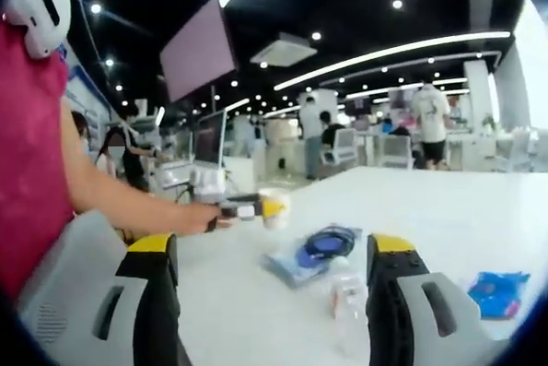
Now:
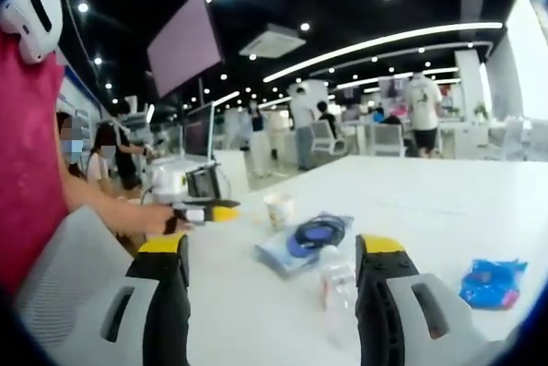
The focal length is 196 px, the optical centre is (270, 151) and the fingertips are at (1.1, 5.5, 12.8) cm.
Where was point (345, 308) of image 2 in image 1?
[354, 319]
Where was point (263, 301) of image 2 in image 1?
[272, 309]
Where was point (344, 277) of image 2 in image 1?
[354, 289]
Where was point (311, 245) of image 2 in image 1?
[321, 256]
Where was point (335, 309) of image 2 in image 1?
[345, 320]
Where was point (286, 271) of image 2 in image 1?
[295, 281]
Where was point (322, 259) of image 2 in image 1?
[332, 270]
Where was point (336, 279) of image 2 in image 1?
[346, 290]
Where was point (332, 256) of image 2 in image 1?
[342, 268]
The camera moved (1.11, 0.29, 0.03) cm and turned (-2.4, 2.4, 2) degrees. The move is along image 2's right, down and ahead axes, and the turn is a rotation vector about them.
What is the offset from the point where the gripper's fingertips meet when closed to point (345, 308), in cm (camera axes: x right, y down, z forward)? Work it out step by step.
In image 1: (354, 319)
Lens distortion: too large to triangulate
Depth ≈ 15.3 cm
Right of the camera ≈ 8.2 cm
Down from the camera ≈ 17.4 cm
From the fingertips = (right, down, depth) - fingertips = (8.2, 17.4, 15.3) - (1.1, 5.5, 12.8) = (7.1, 11.9, 2.5) cm
Between the fingers? no
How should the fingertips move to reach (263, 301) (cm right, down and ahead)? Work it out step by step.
In image 1: (272, 309)
Lens distortion: too large to triangulate
Depth ≈ 23.1 cm
Right of the camera ≈ -1.0 cm
Down from the camera ≈ 22.4 cm
From the fingertips = (right, down, depth) - fingertips = (-1.0, 22.4, 23.1) - (1.1, 5.5, 12.8) = (-2.1, 16.9, 10.3) cm
Between the fingers? no
